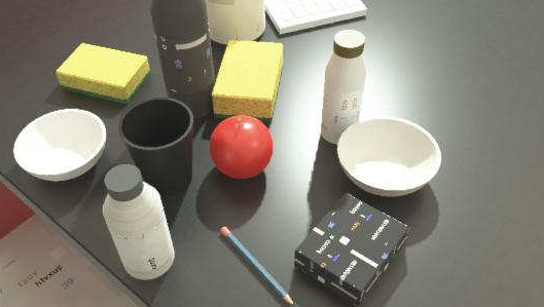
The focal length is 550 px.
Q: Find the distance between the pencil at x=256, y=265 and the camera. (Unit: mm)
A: 519 millimetres
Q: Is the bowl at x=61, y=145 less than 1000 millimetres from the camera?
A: Yep
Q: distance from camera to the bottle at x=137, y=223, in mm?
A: 454 millimetres
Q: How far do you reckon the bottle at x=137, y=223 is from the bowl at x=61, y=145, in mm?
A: 234 millimetres
